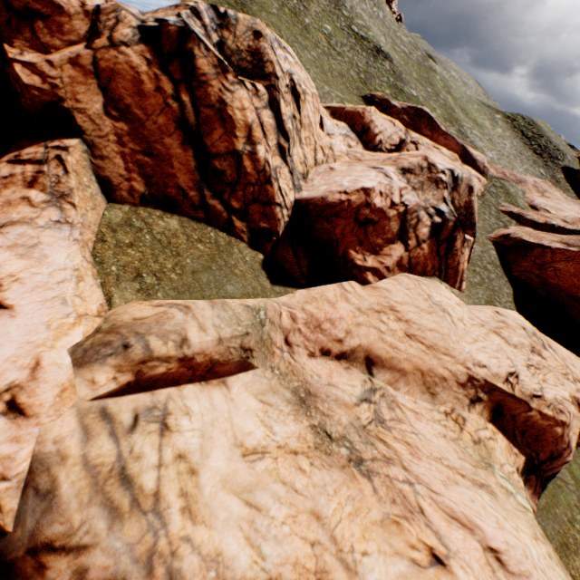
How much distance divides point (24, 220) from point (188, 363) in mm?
8064

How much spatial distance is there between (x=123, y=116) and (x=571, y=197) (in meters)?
65.3

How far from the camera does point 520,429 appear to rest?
45.9 ft

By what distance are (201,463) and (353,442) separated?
509 cm

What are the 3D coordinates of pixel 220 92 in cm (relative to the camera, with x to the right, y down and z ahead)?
(-341, -970, 1427)

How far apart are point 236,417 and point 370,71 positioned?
46413mm

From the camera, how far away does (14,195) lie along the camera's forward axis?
10930 millimetres

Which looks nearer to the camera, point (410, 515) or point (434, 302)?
point (410, 515)

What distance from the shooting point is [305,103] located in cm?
1850

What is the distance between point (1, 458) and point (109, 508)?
259cm

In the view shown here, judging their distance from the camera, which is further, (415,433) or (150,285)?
(150,285)

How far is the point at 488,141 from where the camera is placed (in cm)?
4522

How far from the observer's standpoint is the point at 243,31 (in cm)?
1600

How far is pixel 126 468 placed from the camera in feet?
24.1

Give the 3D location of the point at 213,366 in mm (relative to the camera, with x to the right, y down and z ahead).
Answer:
(-2700, 2700, 10227)

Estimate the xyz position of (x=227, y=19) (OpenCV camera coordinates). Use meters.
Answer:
(-3.39, -14.76, 15.82)

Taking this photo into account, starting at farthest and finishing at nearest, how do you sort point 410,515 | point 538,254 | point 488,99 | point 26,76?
point 488,99
point 538,254
point 26,76
point 410,515

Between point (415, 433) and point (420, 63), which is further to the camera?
point (420, 63)

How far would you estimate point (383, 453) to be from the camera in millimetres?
9875

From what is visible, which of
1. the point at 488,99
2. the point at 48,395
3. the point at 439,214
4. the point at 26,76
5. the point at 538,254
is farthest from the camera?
the point at 488,99

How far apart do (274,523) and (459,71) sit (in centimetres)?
10521

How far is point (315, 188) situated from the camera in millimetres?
17297

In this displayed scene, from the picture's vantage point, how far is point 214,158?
47.8 feet
